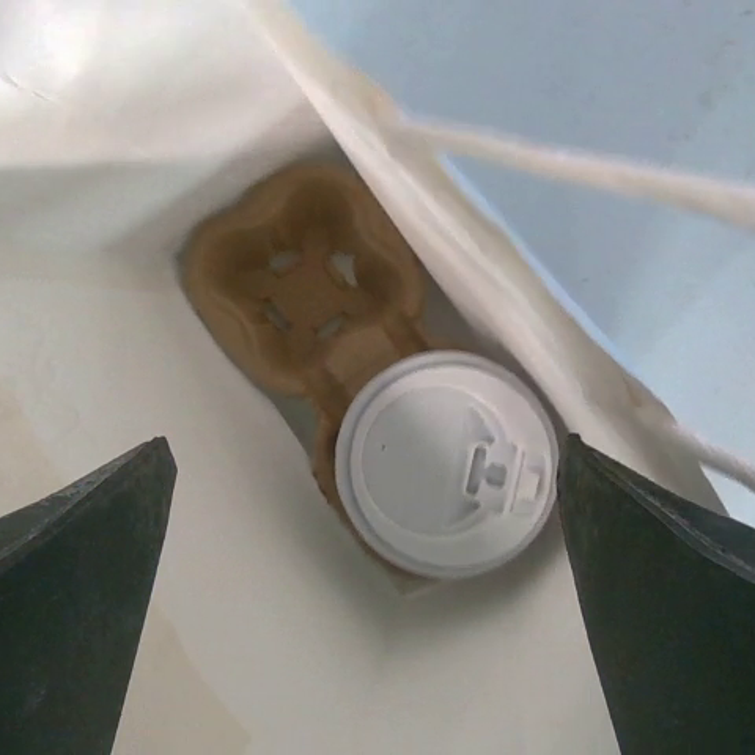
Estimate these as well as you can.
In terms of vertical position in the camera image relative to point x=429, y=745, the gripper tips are further up.
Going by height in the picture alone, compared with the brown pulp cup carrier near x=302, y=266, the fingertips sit lower.
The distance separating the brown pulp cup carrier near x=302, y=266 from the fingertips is 219 mm.
